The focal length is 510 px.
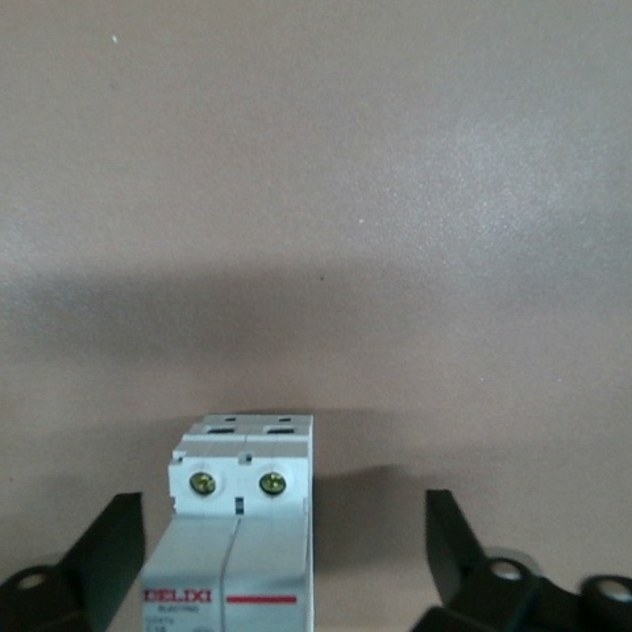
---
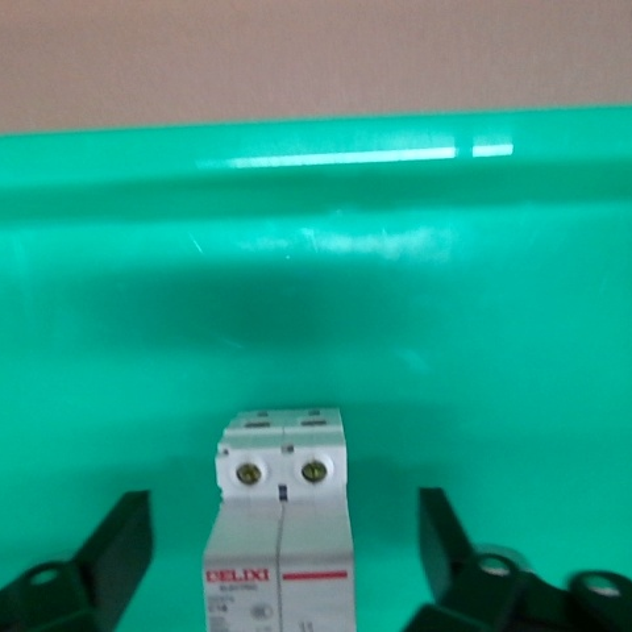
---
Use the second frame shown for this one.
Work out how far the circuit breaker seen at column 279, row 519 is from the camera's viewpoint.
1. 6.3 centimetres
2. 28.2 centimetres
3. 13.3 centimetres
3

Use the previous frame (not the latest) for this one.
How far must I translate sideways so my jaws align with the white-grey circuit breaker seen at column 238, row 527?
0.9 centimetres to the left

